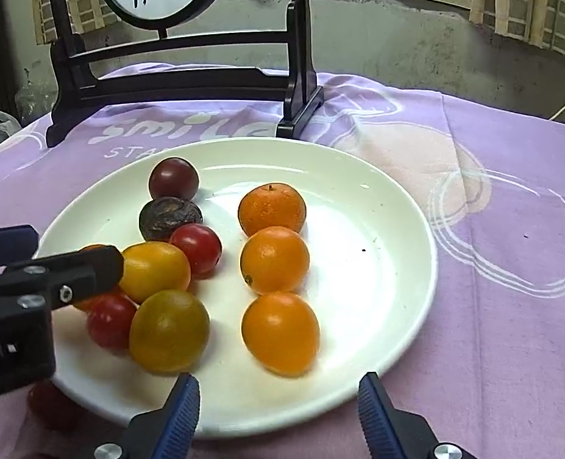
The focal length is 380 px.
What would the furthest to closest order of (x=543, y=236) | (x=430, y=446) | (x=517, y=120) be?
(x=517, y=120), (x=543, y=236), (x=430, y=446)

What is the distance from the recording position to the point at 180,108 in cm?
46.9

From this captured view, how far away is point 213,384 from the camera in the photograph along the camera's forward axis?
0.559 feet

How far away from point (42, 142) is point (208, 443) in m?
0.504

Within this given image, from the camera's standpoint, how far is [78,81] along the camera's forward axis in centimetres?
47.4

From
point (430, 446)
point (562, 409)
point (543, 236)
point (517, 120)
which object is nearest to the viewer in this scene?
point (430, 446)

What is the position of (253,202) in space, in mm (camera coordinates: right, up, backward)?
(-18, 17, -239)

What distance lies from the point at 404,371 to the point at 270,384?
0.230 feet

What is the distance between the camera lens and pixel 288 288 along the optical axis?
204mm

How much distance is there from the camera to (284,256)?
20.0cm

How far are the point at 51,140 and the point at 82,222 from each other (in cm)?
29.5

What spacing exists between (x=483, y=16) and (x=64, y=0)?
31.85 inches

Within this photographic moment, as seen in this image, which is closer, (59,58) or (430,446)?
(430,446)

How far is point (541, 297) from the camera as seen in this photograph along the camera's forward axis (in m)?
0.203

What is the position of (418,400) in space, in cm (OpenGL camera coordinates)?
(6.8, -8.3, -16.4)

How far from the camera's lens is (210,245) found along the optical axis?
0.714 ft

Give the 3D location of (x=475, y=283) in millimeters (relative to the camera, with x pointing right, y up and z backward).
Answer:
(124, -31, -217)

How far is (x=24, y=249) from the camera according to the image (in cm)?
15.4

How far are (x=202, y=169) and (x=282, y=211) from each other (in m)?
0.112

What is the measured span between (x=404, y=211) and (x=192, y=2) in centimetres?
30.9

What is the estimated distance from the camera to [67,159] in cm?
38.4

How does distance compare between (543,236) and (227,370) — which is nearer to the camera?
(227,370)

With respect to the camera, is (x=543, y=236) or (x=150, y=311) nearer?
(x=150, y=311)
